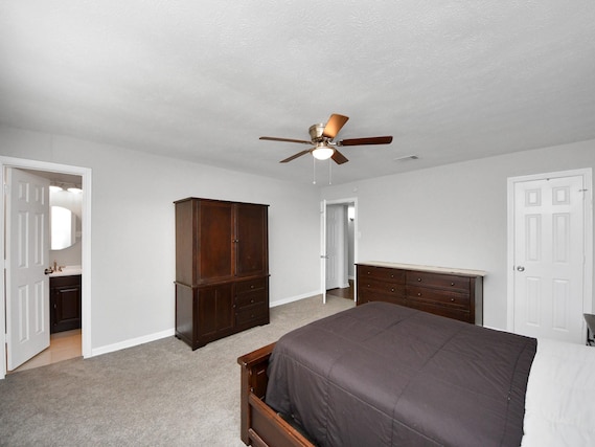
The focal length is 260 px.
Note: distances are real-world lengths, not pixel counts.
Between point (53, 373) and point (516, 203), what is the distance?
5.74 metres

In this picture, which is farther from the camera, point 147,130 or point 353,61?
point 147,130

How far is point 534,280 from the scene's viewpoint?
3.37 m

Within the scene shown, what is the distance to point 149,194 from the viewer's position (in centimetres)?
340

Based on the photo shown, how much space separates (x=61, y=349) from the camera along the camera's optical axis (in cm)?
308

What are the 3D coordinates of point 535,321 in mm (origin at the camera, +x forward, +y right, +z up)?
(3358, 3047, -1259)

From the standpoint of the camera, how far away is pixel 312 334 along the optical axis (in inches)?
73.8

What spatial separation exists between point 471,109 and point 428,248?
2548 mm

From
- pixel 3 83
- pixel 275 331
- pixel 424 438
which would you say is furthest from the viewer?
pixel 275 331

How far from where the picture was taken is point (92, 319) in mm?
2931

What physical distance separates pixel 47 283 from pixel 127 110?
257 cm

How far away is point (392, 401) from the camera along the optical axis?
1221 mm

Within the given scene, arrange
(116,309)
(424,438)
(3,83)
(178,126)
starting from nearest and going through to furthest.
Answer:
(424,438)
(3,83)
(178,126)
(116,309)

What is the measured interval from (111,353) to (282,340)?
8.17 ft

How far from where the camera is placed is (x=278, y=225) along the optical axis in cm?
503

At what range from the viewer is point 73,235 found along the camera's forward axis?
13.0 ft

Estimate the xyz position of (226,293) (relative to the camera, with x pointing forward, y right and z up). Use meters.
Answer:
(3.50, -0.98, -0.96)

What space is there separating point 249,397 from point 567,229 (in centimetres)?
401

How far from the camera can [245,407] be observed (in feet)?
5.75

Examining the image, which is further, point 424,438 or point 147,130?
point 147,130

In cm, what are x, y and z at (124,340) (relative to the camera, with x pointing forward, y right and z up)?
(316, -215, -146)

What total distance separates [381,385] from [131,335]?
10.6 feet

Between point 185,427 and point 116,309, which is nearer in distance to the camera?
point 185,427
